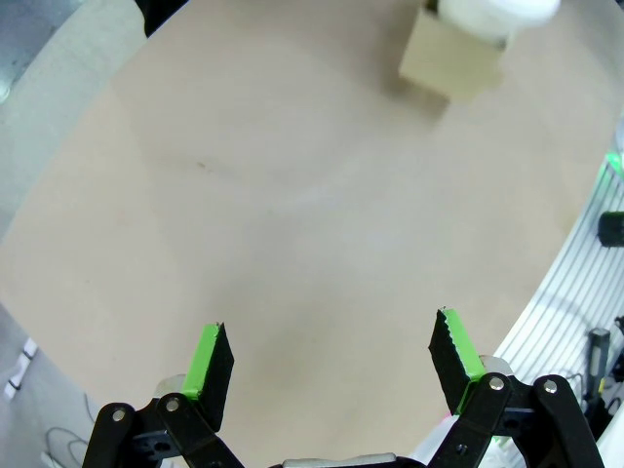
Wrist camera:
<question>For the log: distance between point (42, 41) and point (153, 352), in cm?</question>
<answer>167.4 centimeters</answer>
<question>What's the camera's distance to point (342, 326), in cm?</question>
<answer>39.0 centimeters</answer>
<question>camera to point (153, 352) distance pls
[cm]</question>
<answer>37.0 centimeters</answer>
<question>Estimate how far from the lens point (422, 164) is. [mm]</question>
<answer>397 millimeters</answer>
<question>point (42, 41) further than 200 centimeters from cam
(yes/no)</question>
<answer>no</answer>
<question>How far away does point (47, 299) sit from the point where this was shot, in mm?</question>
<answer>355 millimeters</answer>
